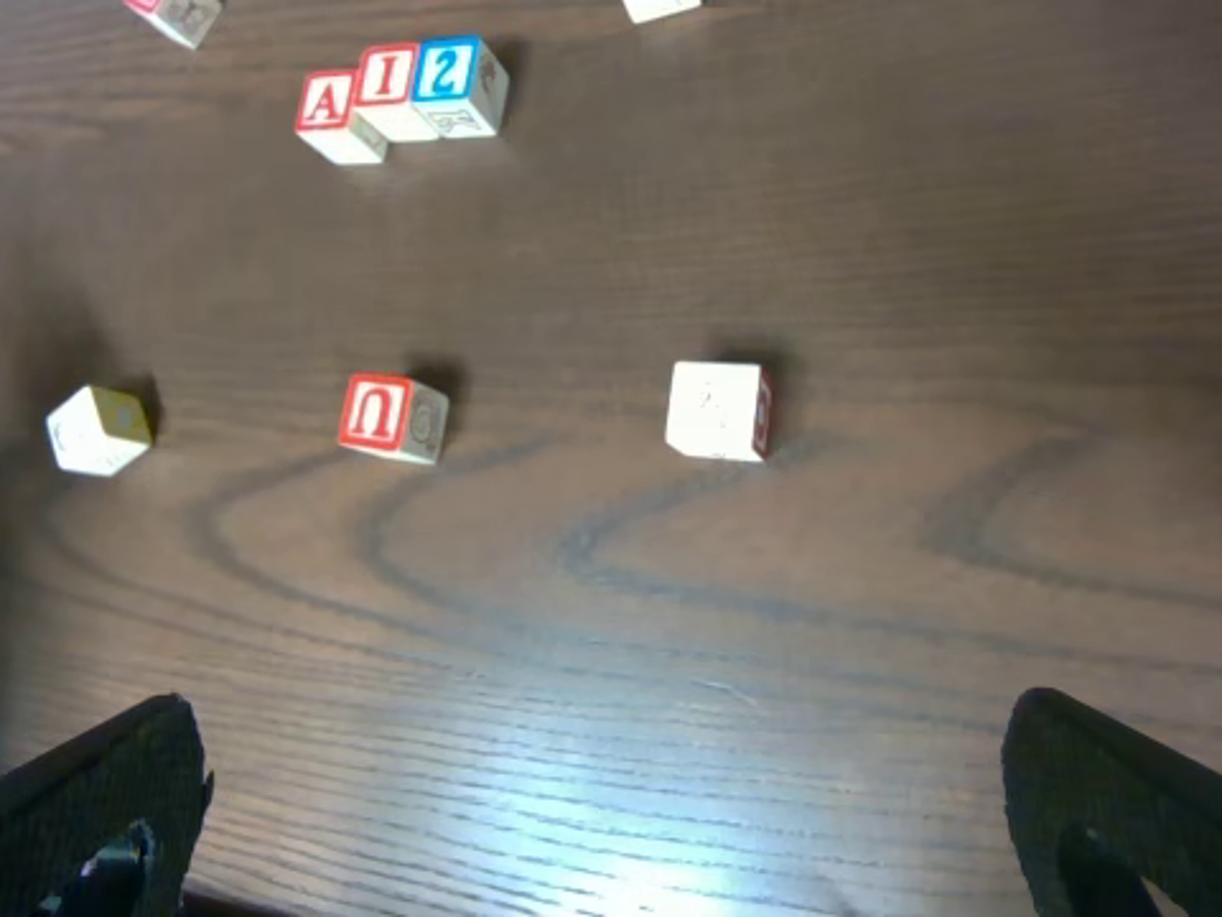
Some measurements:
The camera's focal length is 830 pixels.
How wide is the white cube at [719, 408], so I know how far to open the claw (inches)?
1.3 inches.
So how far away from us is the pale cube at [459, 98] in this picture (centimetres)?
34.3 centimetres.
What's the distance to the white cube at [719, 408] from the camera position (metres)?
0.281 metres.
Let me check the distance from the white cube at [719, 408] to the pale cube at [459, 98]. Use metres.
0.177 metres.
